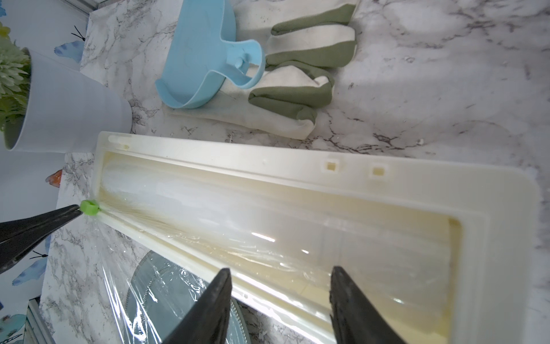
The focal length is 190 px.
planar fingertip move to the white flower pot at (66, 107) (mm; count left and down as positive): 278, -45
the white flower pot at (66, 107) ahead of fingertips along the gripper's axis (mm): 195
the light blue dish at (208, 59) offset left or right of the jaws (mm; use signs: + is left): 85
depth to the light blue dish at (208, 59) (mm): 237
Up/down (gripper camera) from the gripper's centerline to the light blue dish at (208, 59): up
